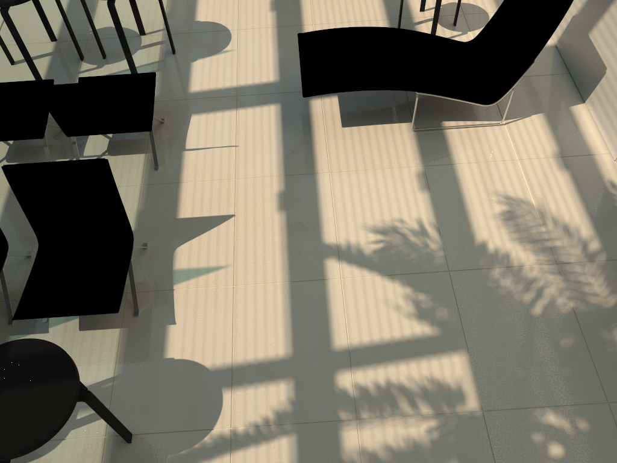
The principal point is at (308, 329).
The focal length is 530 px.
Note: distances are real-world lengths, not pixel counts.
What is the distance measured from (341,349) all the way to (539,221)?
1982mm

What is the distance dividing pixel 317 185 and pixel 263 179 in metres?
0.48

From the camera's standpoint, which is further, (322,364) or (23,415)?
(322,364)

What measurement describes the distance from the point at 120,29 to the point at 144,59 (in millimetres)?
565

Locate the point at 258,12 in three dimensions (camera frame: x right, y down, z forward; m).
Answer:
(-0.56, -3.53, 5.87)

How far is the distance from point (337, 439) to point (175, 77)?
4.11 metres

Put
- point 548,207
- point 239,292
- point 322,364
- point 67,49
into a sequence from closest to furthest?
point 322,364
point 239,292
point 548,207
point 67,49

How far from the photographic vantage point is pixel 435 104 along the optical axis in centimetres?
498

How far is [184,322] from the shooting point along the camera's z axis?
3843 mm

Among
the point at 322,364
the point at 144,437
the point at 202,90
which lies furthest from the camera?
the point at 202,90

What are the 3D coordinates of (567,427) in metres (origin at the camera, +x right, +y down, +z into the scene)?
(1.65, 0.63, 3.35)

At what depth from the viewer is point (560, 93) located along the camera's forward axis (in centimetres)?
500

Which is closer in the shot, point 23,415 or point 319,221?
point 23,415

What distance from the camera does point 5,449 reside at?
260 cm

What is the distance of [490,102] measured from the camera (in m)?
4.58

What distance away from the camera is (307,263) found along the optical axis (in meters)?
4.08

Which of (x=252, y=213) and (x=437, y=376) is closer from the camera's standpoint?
(x=437, y=376)

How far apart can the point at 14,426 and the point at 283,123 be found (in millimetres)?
3538

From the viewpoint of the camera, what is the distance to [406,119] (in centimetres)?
489

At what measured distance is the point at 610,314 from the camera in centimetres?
376

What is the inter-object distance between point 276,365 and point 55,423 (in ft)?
4.81

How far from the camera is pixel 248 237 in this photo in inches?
167

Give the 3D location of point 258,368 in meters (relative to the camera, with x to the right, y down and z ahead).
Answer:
(-0.35, 0.27, 3.64)
